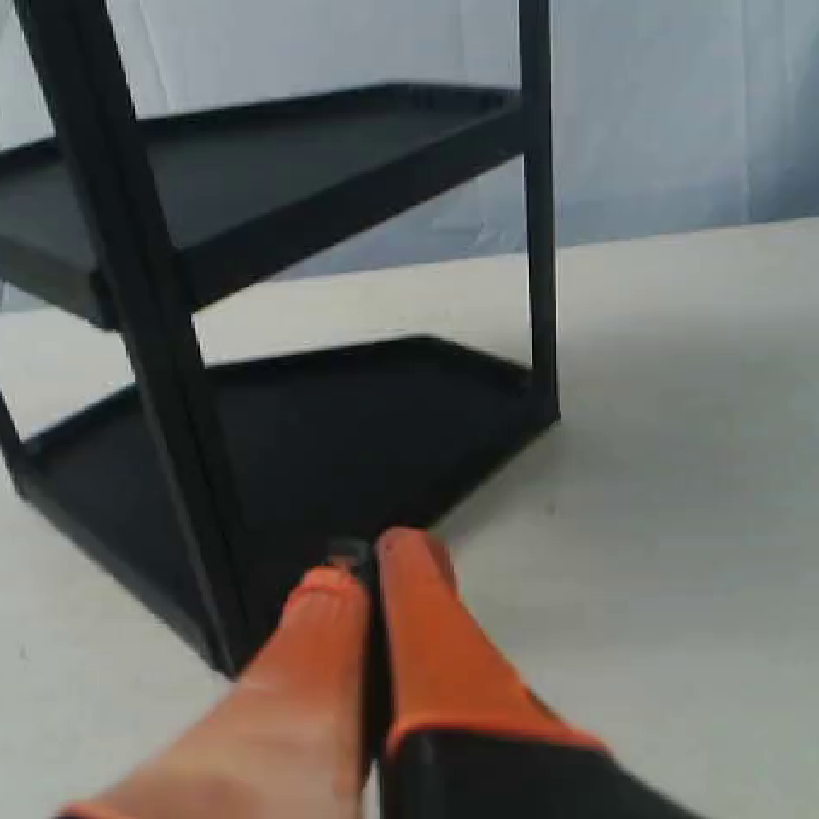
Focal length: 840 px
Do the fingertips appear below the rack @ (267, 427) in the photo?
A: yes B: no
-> A
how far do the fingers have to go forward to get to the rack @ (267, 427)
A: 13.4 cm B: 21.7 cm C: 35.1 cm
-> C
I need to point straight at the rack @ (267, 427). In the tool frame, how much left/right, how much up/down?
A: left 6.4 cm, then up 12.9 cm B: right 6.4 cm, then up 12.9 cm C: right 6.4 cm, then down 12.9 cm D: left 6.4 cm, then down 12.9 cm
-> D
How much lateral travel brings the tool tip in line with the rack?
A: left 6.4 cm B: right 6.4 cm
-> A
